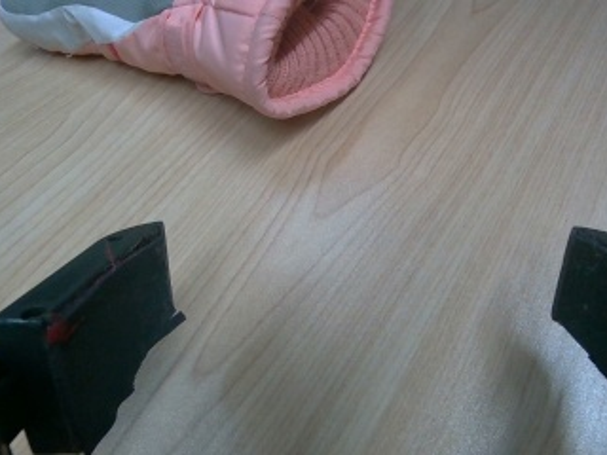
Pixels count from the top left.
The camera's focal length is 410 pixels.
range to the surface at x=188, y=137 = 6.6 inches.
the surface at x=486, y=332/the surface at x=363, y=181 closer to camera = The surface at x=486, y=332.
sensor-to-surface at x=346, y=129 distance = 6.1 inches.
